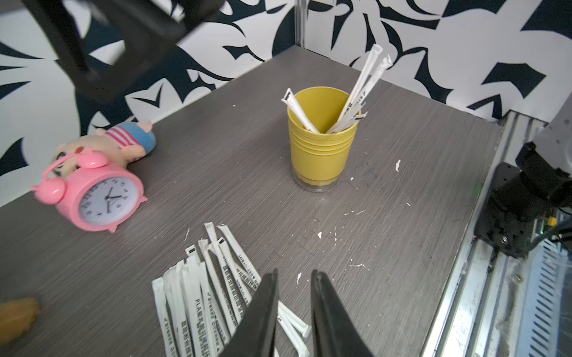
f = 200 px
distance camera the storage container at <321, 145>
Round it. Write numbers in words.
Twelve inches.
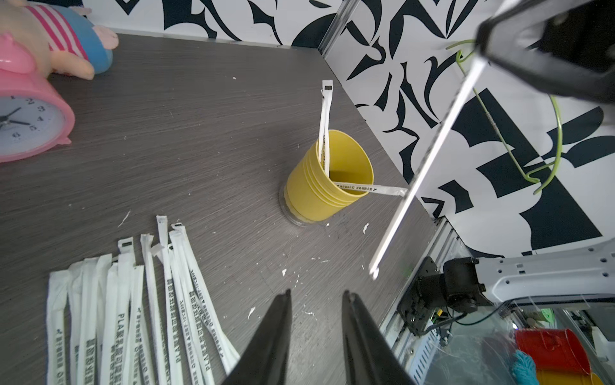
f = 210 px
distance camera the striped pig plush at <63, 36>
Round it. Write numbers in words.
Eleven inches.
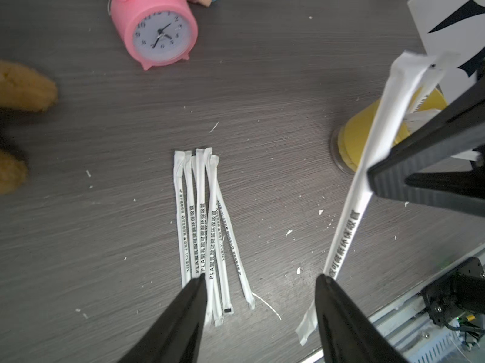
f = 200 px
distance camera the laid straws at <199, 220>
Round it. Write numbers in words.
Twelve inches.
